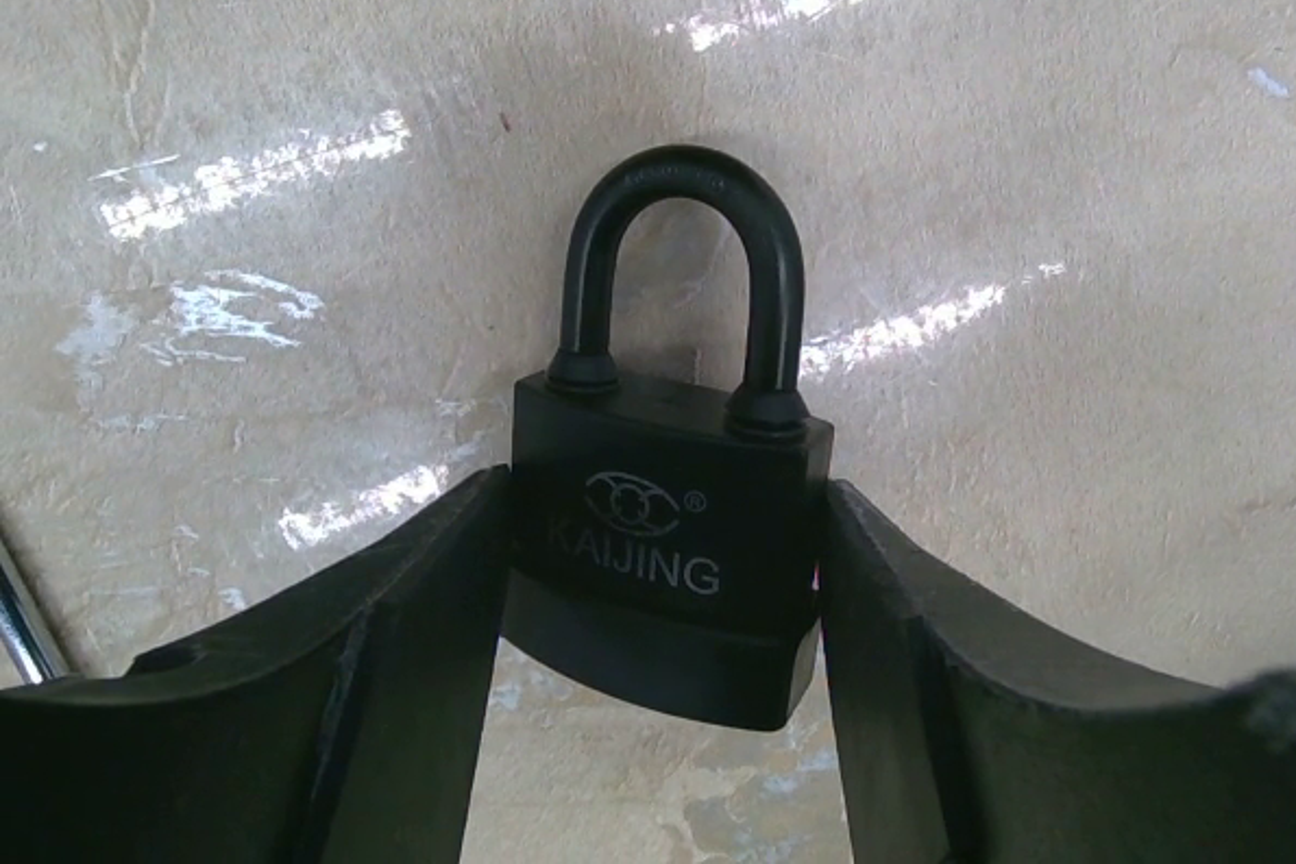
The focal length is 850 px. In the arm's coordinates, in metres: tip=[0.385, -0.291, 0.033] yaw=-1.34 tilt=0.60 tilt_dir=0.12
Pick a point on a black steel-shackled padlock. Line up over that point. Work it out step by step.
Black steel-shackled padlock: at (665, 495)
Where the gripper would land: (664, 488)
Gap right in the picture ≈ -0.001 m
Gap up in the picture ≈ 0.006 m
Picture right, in the arm's axes = (cos(yaw), sin(yaw)) = (cos(-1.34), sin(-1.34)) = (0.229, -0.973)
Picture up, in the arm's axes = (-sin(yaw), cos(yaw)) = (0.973, 0.229)
Move = gap right × picture right + gap up × picture up = -0.001 × (0.229, -0.973) + 0.006 × (0.973, 0.229) = (0.006, 0.002) m
Goal = tip + move = (0.385, -0.291) + (0.006, 0.002) = (0.391, -0.289) m
Distance to move = √(0.006² + 0.002²) = 0.006 m
Lined up before the move (within 0.02 m)? 0.006 < 0.02, so yes
